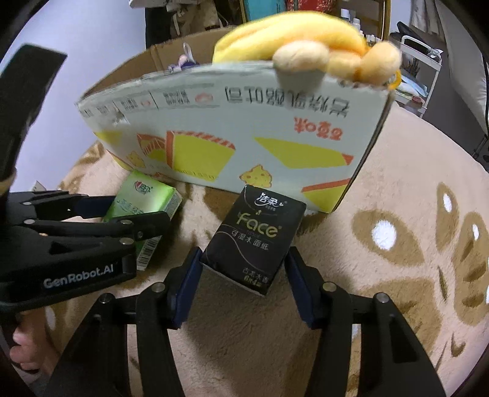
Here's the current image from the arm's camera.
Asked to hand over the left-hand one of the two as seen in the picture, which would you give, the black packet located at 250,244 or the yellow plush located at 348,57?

The black packet.

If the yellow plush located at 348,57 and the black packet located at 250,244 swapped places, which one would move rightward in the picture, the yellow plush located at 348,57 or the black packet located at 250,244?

The black packet.

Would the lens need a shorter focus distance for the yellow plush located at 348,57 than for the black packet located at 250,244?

Yes.

